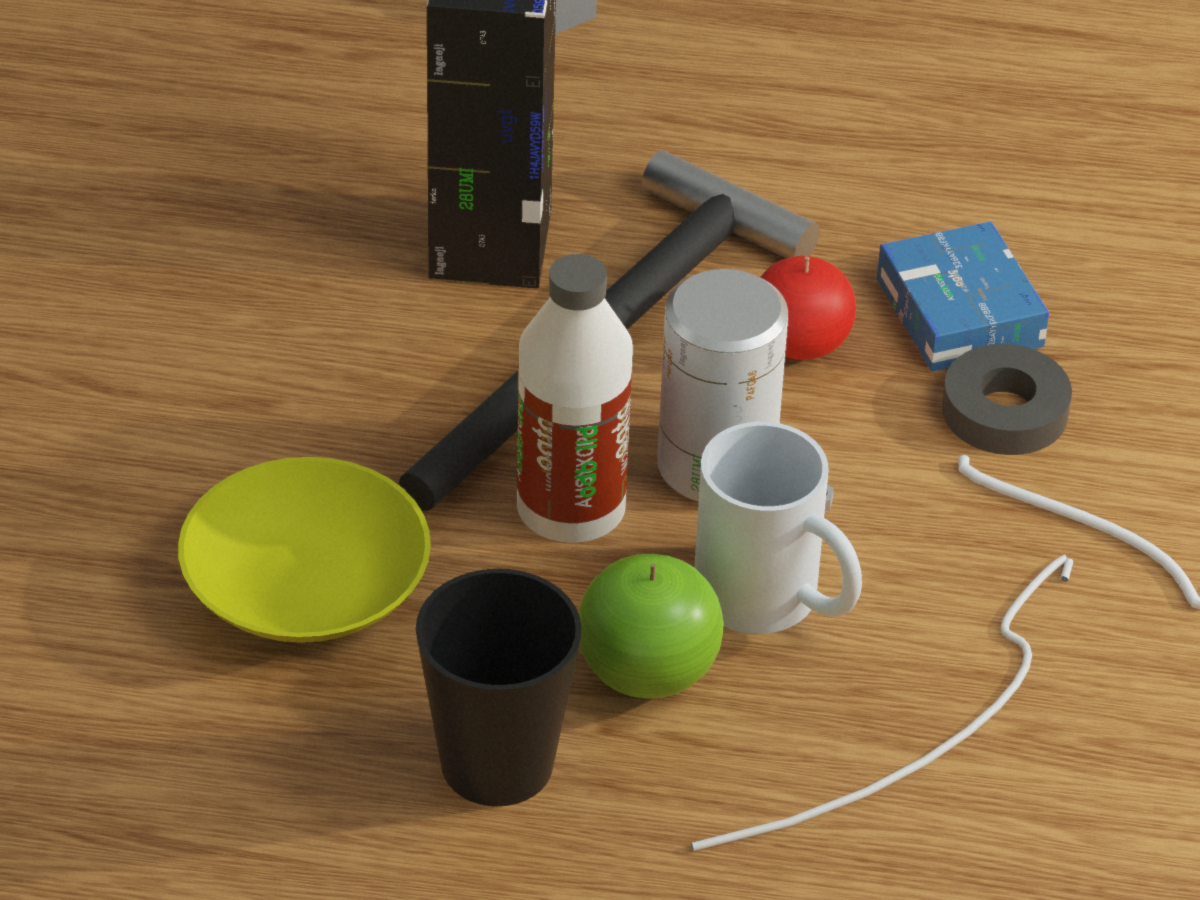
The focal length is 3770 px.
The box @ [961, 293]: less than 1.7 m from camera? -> No
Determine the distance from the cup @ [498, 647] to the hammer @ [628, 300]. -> 0.31 m
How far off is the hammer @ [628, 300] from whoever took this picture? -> 2.17 m
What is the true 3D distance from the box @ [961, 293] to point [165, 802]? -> 0.57 m
